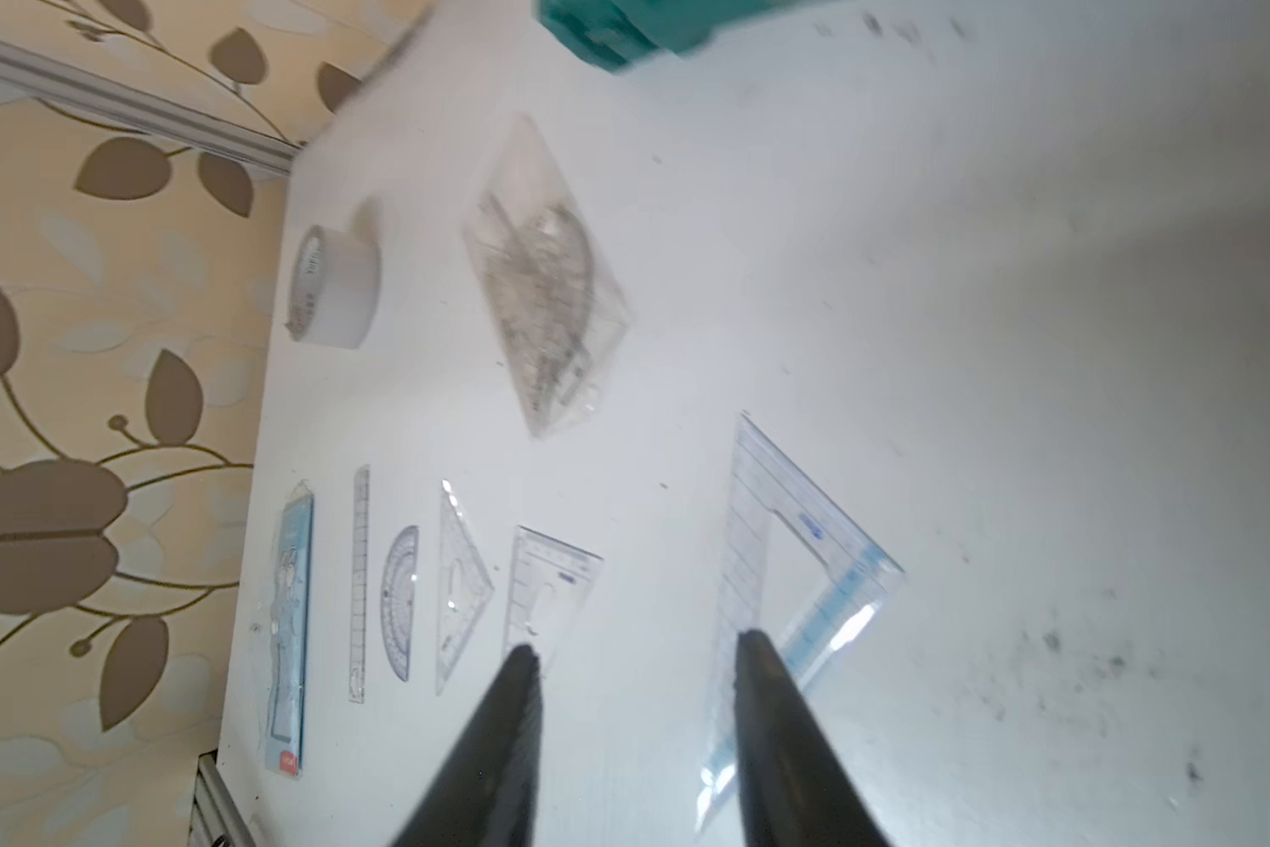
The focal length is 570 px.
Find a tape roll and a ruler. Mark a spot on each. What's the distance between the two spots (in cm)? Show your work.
Tape roll: pixel (336, 264), depth ≈ 47.2 cm
Ruler: pixel (359, 497), depth ≈ 45.8 cm
Difference in the image plane ≈ 17.9 cm
Depth difference = 47.2 - 45.8 = 1.4 cm
Total distance = √(difference in the image plane² + depth difference²) = √(17.9² + 1.4²) = 18.0 cm
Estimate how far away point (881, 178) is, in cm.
19.1
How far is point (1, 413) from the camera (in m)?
0.617
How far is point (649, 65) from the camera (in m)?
0.277
